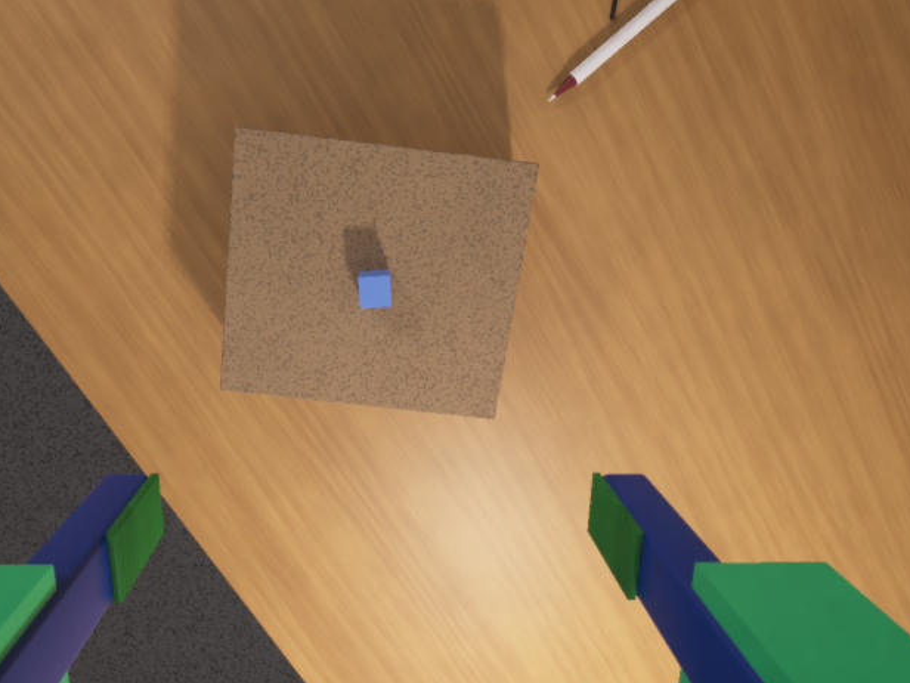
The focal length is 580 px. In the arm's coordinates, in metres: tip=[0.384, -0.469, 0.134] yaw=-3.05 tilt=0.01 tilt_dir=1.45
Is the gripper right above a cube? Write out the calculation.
Cube: pixel (374, 289)
Where the gripper would land: (378, 290)
Gap right in the image ≈ -0.003 m
Gap up in the image ≈ 0.000 m
Image right, in the arm's axes = (cos(yaw), sin(yaw)) = (cos(-3.05), sin(-3.05)) = (-0.996, -0.091)
Image up, in the arm's axes = (-sin(yaw), cos(yaw)) = (0.091, -0.996)
Move = gap right * image right + gap up * image up = -0.003 * (-0.996, -0.091) + 0.000 * (0.091, -0.996) = (0.003, 0.000) m
New position = tip + move = (0.384, -0.469) + (0.003, 0.000) = (0.387, -0.469) m
Length of the move = sqrt(0.003^2 + 0.000^2) = 0.003 m
Lined up (within 0.02 m)? 0.003 < 0.02, so yes
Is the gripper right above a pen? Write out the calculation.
Pen: pixel (628, 31)
Where the gripper would land: (378, 290)
Gap right in the image ≈ 0.156 m
Gap up in the image ≈ 0.149 m
Image right, in the arm's axes = (cos(yaw), sin(yaw)) = (cos(-3.05), sin(-3.05)) = (-0.996, -0.091)
Image up, in the arm's axes = (-sin(yaw), cos(yaw)) = (0.091, -0.996)
Move = gap right * image right + gap up * image up = 0.156 * (-0.996, -0.091) + 0.149 * (0.091, -0.996) = (-0.142, -0.163) m
New position = tip + move = (0.384, -0.469) + (-0.142, -0.163) = (0.242, -0.632) m
Length of the move = sqrt((-0.142)^2 + (-0.163)^2) = 0.216 m
Lined up (within 0.02 m)? 0.216 >= 0.02, so no
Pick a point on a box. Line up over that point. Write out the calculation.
Box: pixel (364, 225)
Where the gripper would land: (378, 290)
Gap right in the image ≈ -0.009 m
Gap up in the image ≈ 0.034 m
Image right, in the arm's axes = (cos(yaw), sin(yaw)) = (cos(-3.05), sin(-3.05)) = (-0.996, -0.091)
Image up, in the arm's axes = (-sin(yaw), cos(yaw)) = (0.091, -0.996)
Move = gap right * image right + gap up * image up = -0.009 * (-0.996, -0.091) + 0.034 * (0.091, -0.996) = (0.012, -0.033) m
New position = tip + move = (0.384, -0.469) + (0.012, -0.033) = (0.396, -0.502) m
Length of the move = sqrt(0.012^2 + (-0.033)^2) = 0.035 m
Lined up before moving (within 0.02 m)? 0.035 >= 0.02, so no
